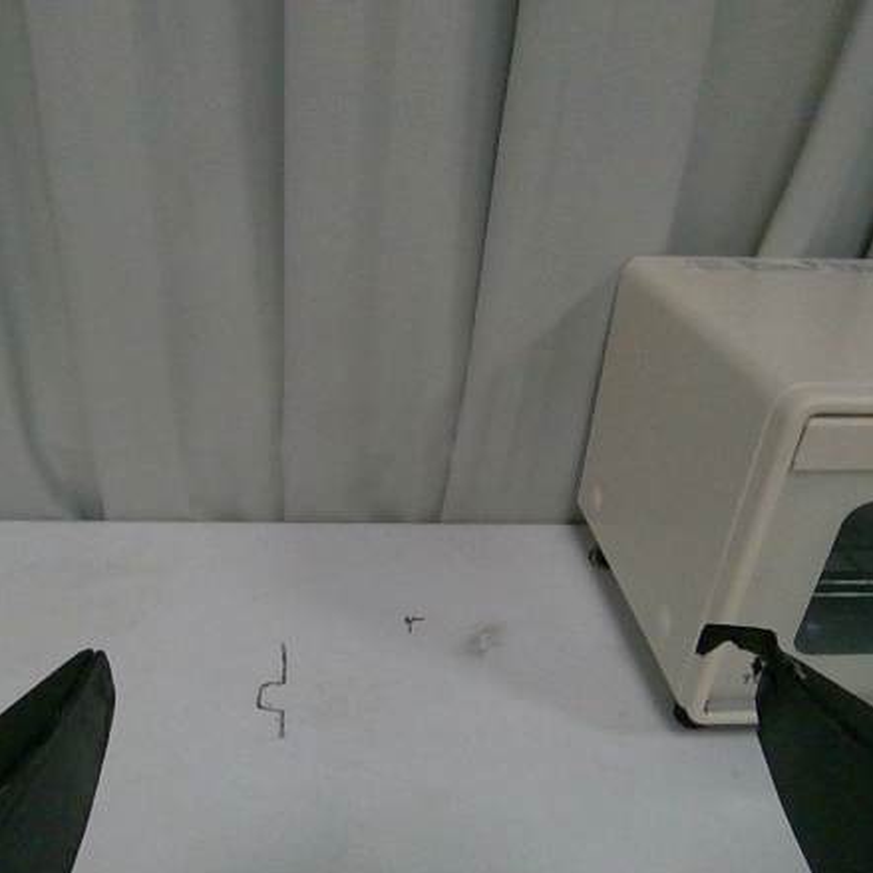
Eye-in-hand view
[request] how far left or right do the fingers have to go to be in line with the oven at column 726, row 458
[centimetres]
[reply] 16.1 cm right.
[request] Advance the TCP 10 cm along its approach direction: would it remain short of the oven at column 726, row 458? Reply YES or NO.
[reply] YES.
